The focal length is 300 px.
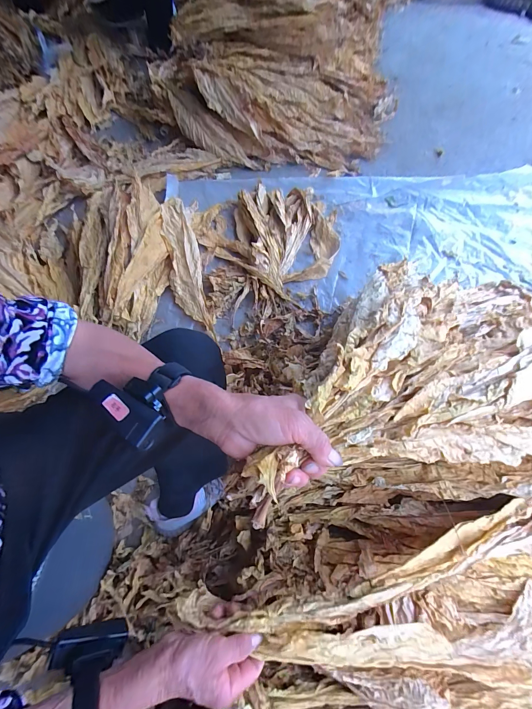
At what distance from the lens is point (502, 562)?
1.554 feet

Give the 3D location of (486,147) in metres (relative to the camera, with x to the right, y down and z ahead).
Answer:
(0.784, -0.732, 1.084)

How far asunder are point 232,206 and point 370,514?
3.159 feet

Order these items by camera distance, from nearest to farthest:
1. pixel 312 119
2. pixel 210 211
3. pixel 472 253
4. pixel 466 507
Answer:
pixel 466 507 → pixel 472 253 → pixel 210 211 → pixel 312 119

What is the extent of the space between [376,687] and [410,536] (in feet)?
0.67

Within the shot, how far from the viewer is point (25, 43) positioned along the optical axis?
1.45 meters

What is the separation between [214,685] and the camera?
295mm

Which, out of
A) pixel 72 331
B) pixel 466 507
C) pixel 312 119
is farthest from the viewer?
pixel 312 119

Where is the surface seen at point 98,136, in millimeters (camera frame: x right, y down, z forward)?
(-710, -921, 1311)

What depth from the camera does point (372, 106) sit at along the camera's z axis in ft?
3.77

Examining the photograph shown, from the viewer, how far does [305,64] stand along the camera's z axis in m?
1.11

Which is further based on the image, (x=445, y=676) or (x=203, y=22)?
(x=203, y=22)

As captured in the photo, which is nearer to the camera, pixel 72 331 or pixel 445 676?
pixel 72 331

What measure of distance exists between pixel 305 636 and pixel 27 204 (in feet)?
4.72

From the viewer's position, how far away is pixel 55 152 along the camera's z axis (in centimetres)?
120.6

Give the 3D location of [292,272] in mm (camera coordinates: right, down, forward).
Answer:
(78, -234, 876)

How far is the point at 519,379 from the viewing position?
354 mm

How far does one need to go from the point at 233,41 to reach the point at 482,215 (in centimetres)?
110.1

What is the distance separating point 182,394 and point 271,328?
0.54 meters

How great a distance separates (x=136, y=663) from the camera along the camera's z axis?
29.7 centimetres

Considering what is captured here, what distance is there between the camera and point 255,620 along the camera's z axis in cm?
33.0

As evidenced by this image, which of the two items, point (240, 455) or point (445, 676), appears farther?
point (445, 676)

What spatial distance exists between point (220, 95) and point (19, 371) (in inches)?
46.77
